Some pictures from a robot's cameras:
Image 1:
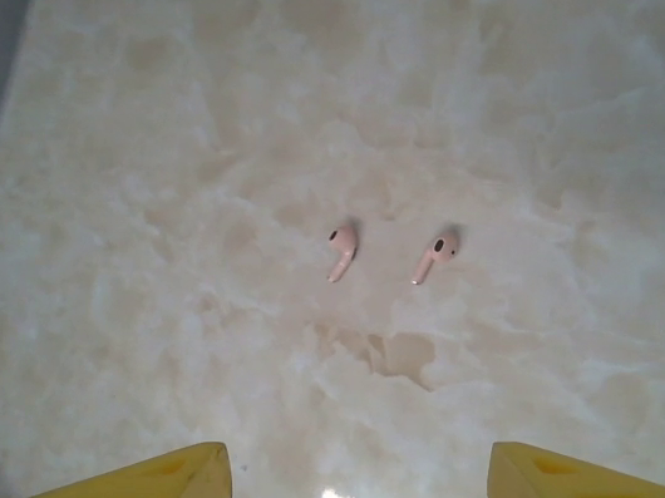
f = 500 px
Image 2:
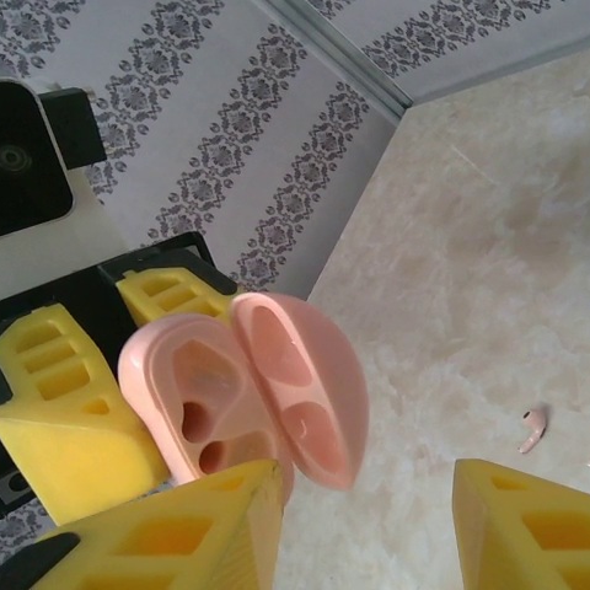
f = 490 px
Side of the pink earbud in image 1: right.
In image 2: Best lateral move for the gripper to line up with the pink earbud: right.
